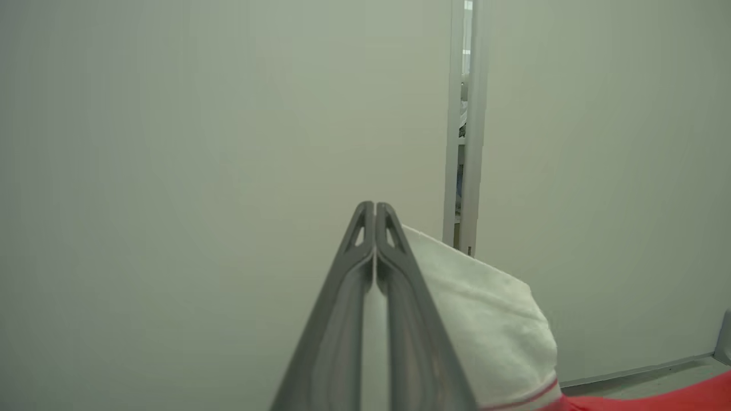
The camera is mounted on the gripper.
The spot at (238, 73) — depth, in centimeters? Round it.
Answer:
around 52 cm
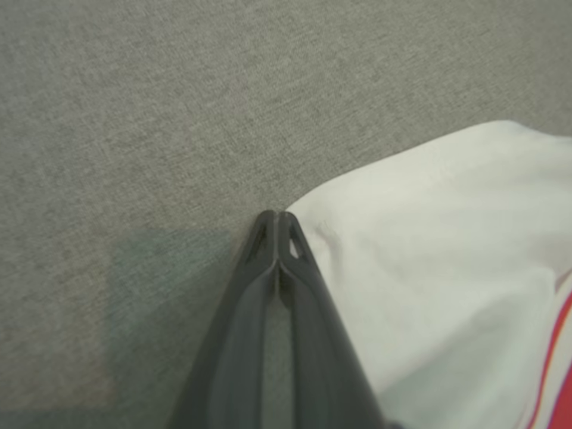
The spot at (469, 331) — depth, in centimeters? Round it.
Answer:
around 10 cm
